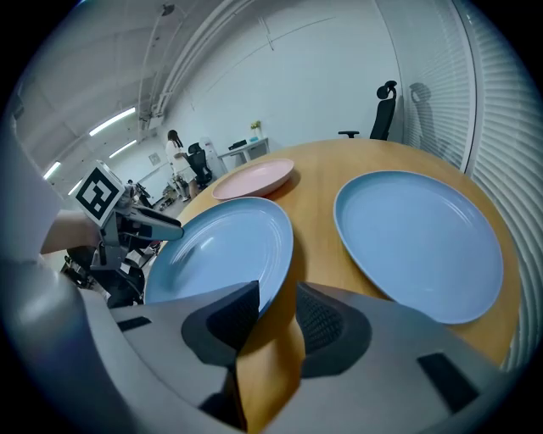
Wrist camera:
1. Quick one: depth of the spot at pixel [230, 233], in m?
It's about 0.194 metres away.
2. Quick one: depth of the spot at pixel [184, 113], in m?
It's about 2.616 metres away.
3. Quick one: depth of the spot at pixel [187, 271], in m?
It's about 0.161 metres away.
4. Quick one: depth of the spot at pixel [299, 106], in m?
It's about 1.462 metres away.
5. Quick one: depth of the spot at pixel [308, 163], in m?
It's about 0.419 metres away.
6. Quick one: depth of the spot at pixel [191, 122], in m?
It's about 2.749 metres away.
